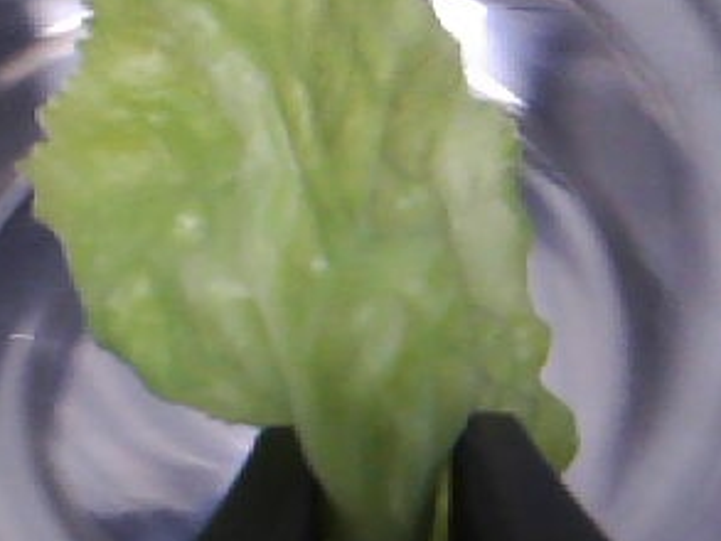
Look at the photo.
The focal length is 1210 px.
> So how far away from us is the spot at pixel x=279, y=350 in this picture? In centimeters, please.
about 11.0 cm
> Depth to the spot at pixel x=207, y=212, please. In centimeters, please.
about 11.7 cm
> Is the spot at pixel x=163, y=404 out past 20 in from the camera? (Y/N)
N
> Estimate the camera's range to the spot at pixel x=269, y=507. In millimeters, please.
about 97 mm
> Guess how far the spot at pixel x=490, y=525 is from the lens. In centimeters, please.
about 9.6 cm
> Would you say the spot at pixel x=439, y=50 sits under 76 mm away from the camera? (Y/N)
N
